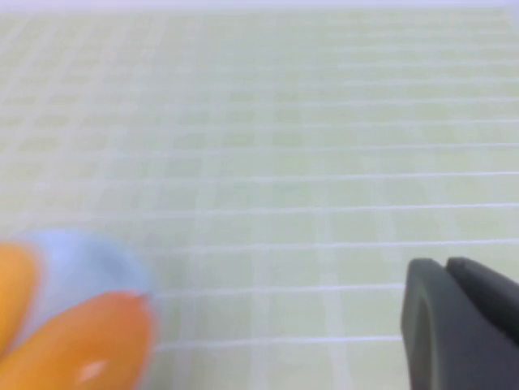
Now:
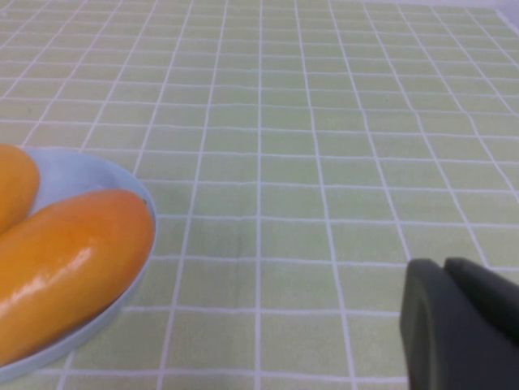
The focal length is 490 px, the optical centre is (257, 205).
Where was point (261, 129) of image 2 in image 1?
[262, 179]
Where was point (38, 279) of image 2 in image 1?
out of view
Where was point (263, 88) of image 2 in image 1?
[263, 129]
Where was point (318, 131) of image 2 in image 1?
[322, 176]
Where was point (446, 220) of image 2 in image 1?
hidden
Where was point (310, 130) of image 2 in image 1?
[314, 176]
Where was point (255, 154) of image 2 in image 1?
[258, 210]
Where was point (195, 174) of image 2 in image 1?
[198, 239]
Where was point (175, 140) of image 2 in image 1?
[175, 199]
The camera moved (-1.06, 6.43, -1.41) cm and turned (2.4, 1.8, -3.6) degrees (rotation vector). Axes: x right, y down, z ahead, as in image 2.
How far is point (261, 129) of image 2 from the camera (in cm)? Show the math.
In image 1: (262, 179)
Lens distortion: small
Without the rotation = (262, 179) rotated by (-2.4, -1.8, 3.6) degrees = (248, 199)
Parallax in y = 199 − 129 = 70 px
Pixels from centre = 199 − 205 = -6 px
Depth = (focal length × move down − pixels from centre × move ahead) / parallax = (490 × 6.43 − (-6) × (-1.41)) / 70 = (3150.7 − 8.46) / 70 = 3142.24 / 70 = 44.9 cm
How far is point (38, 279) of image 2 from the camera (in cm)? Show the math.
In image 1: out of view, so can't triangulate
Depth by eye ≈ 24.9 cm
